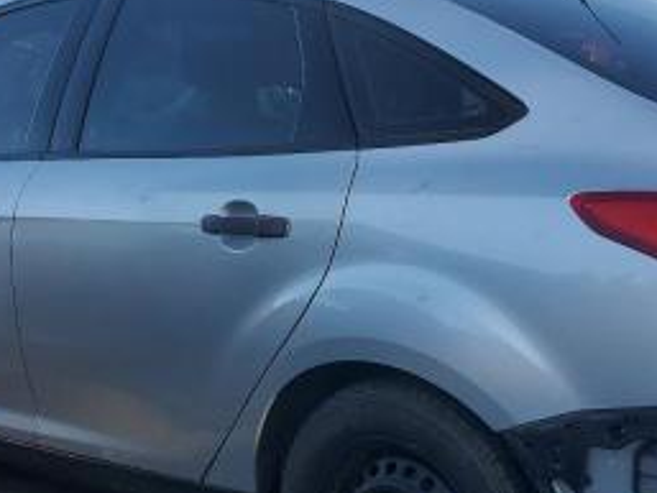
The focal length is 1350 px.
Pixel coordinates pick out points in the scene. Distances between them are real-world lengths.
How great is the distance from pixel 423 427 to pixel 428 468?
0.11 meters

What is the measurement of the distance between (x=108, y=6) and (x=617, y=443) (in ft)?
6.45

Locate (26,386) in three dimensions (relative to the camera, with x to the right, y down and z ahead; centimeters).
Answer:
(-85, 40, 379)

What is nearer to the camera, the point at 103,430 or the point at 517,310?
the point at 517,310

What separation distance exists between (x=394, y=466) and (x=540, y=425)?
1.50 ft

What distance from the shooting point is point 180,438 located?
3.42 metres

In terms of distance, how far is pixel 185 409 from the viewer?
3382 millimetres

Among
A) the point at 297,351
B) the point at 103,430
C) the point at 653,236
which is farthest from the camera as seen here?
the point at 103,430

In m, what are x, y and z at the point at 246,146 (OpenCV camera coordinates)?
(-0.20, -0.24, 3.30)

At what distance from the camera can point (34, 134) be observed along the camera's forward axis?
3.83 m

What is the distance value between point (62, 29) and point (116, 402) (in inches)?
42.8

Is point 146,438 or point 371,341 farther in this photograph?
point 146,438

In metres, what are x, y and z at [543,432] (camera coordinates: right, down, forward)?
(0.42, 0.37, 2.64)

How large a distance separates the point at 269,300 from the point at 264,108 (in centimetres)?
50

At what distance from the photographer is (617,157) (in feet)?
8.78

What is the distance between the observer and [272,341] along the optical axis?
312 cm

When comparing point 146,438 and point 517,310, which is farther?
point 146,438

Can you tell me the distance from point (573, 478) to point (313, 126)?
106 cm

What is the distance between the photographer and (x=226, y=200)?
3.23 meters

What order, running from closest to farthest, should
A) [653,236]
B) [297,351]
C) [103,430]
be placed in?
[653,236]
[297,351]
[103,430]

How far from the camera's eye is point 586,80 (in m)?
2.86

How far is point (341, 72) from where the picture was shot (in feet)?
10.5

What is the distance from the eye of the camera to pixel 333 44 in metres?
3.23
